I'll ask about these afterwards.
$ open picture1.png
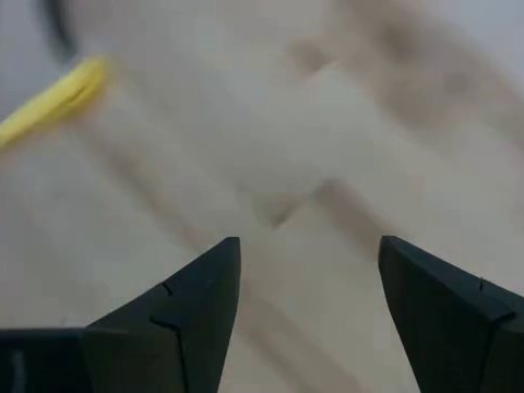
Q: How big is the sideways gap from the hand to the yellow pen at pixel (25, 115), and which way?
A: 16 centimeters to the left
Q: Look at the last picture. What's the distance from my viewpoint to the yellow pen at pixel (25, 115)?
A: 20 centimeters
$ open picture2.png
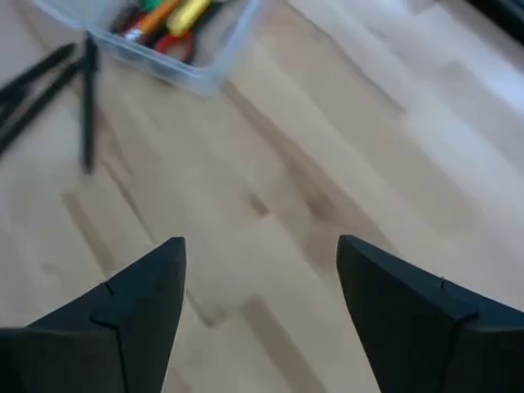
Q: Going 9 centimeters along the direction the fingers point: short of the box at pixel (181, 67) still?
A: yes
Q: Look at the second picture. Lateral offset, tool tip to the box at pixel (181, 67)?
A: 6 centimeters to the left
